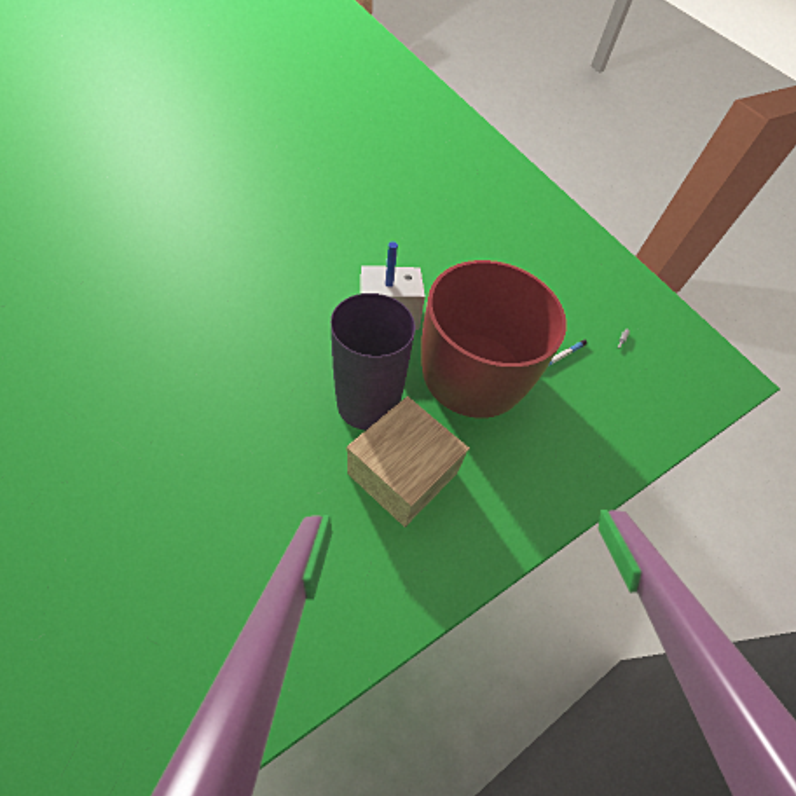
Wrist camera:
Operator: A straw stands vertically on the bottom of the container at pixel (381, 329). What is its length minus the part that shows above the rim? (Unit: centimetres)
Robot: 12
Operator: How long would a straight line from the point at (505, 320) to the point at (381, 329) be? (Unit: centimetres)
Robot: 16
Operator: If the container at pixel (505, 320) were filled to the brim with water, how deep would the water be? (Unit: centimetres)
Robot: 10
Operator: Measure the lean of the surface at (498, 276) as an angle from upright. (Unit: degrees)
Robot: 0
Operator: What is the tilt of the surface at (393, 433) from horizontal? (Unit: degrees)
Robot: 0
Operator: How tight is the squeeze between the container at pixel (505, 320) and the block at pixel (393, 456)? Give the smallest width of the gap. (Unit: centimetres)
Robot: 4
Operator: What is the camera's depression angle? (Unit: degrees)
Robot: 57
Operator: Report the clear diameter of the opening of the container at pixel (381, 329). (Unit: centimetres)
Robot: 7
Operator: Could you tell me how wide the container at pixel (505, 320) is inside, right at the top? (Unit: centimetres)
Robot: 13
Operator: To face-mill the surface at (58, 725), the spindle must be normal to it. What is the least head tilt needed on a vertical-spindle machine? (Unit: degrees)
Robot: 0
